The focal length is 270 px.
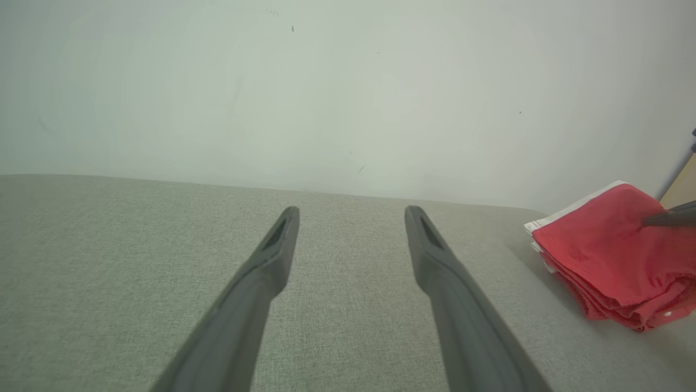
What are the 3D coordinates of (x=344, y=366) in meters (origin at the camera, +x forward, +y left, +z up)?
(0.189, 0.003, -0.115)

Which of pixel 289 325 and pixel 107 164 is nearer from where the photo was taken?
pixel 289 325

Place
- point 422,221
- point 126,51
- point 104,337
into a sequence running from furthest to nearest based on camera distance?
point 126,51 > point 104,337 > point 422,221

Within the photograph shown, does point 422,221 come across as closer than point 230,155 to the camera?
Yes

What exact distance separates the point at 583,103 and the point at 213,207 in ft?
2.968

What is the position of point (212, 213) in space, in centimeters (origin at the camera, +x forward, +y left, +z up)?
(31.3, 16.3, -0.7)

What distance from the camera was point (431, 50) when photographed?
524mm

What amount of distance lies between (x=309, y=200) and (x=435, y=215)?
21.4 cm

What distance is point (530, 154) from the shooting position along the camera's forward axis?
0.719 meters

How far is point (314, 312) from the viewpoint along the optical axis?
0.221m

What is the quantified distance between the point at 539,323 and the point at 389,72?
48.2 cm

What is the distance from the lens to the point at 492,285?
0.996 feet

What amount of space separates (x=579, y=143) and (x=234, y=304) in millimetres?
990

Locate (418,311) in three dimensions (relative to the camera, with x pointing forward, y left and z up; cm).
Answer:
(24.7, -6.6, -9.7)

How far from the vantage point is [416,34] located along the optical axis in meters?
0.503

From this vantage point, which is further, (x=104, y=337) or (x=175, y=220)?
(x=175, y=220)

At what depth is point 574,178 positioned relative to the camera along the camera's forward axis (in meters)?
0.805

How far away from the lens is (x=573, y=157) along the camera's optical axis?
762 mm

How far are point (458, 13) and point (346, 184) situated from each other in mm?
409

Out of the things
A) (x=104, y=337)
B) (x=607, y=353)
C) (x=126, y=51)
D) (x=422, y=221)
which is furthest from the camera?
(x=126, y=51)

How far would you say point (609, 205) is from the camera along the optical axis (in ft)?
1.075

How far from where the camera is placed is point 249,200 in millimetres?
362

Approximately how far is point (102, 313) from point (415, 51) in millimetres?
598
